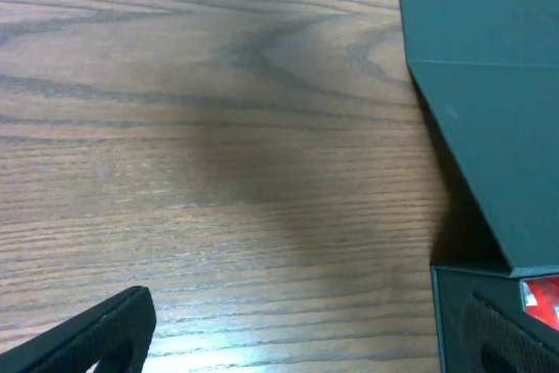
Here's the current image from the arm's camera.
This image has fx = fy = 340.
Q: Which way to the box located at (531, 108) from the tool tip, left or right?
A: right
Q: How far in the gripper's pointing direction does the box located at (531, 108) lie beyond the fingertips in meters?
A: 0.204
